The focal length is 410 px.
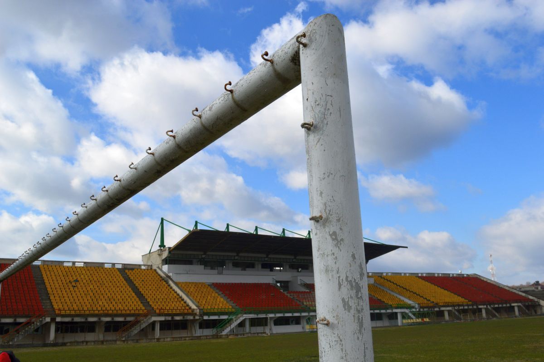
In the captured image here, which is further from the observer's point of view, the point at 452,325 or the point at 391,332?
the point at 452,325

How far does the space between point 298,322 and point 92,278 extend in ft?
58.8

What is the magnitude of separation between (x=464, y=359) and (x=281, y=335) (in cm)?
2112

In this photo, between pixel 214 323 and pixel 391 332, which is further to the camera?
pixel 214 323

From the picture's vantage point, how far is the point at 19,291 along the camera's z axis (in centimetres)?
2822

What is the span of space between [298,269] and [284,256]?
284 centimetres

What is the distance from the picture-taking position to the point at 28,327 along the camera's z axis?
2534 cm

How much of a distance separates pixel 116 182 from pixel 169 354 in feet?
51.4

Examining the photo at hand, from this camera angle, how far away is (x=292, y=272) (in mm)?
44750

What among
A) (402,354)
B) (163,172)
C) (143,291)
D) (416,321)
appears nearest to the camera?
(163,172)

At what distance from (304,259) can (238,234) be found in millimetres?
11882

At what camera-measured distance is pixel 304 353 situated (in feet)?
52.3

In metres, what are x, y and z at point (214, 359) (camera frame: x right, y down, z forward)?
(-2.04, 6.33, 14.70)

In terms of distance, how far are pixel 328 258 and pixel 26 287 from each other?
109 feet

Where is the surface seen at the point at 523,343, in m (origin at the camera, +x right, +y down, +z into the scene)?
(9.72, 6.28, 16.00)

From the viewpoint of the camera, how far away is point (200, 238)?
118ft

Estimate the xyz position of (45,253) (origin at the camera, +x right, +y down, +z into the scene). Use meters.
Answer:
(-3.30, 1.05, 6.03)

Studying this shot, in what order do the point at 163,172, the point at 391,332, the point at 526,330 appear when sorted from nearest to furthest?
the point at 163,172
the point at 526,330
the point at 391,332

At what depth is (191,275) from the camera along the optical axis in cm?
3772

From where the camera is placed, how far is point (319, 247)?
73.3 inches

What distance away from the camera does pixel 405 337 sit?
22828 millimetres

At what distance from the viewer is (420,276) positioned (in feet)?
184

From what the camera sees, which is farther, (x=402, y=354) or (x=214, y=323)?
(x=214, y=323)
